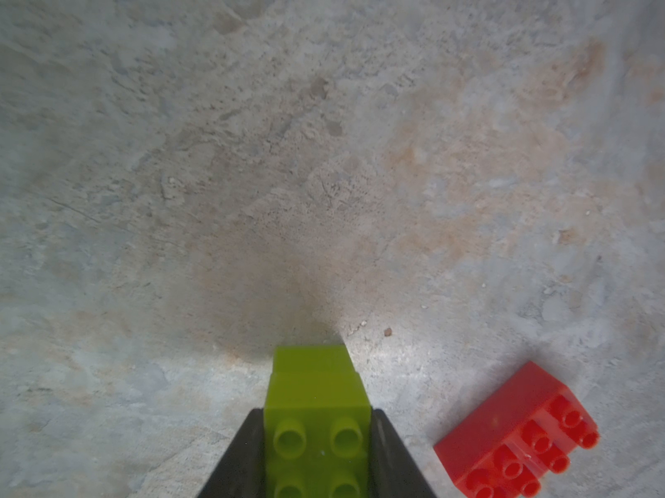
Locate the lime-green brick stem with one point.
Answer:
(314,379)

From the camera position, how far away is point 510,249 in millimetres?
120

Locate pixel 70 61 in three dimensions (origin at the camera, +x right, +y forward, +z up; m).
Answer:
(-0.080, 0.084, 0.054)

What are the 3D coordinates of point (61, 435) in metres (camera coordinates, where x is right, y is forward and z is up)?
(-0.112, 0.106, -0.072)

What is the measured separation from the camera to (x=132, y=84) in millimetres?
88

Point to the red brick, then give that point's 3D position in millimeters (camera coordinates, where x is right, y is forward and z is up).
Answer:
(515, 435), at (79, 120, -75)

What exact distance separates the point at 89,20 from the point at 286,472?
0.14 meters

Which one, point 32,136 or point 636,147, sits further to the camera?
point 636,147

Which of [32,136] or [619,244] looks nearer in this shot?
[32,136]

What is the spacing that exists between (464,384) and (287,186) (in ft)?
0.38

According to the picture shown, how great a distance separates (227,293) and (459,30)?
11.9 cm

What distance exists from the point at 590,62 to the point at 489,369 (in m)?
0.12

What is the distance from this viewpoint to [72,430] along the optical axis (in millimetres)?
107

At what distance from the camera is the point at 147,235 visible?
9.7 cm

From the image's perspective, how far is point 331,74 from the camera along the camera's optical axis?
0.316 ft

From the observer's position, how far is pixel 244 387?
0.376 feet

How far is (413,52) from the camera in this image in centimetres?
9.9

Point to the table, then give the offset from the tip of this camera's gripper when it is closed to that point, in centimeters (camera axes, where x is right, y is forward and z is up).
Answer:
(148, 173), offset (-5.9, 0.0, 7.9)

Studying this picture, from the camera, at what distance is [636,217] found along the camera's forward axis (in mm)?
124
